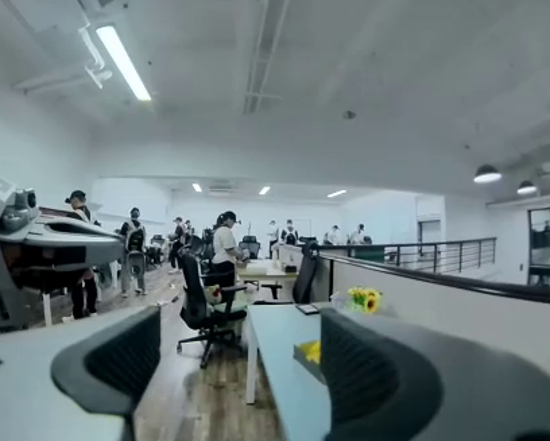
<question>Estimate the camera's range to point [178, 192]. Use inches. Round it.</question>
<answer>Approximately 182 inches.</answer>
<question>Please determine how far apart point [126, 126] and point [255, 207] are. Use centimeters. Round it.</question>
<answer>Approximately 342 centimeters.</answer>
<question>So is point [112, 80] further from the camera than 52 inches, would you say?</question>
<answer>Yes.</answer>
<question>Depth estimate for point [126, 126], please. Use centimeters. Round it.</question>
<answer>Approximately 279 centimeters.</answer>
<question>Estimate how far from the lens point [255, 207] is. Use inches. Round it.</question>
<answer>Approximately 200 inches.</answer>
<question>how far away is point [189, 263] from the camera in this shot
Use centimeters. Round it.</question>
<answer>Approximately 165 centimeters.</answer>
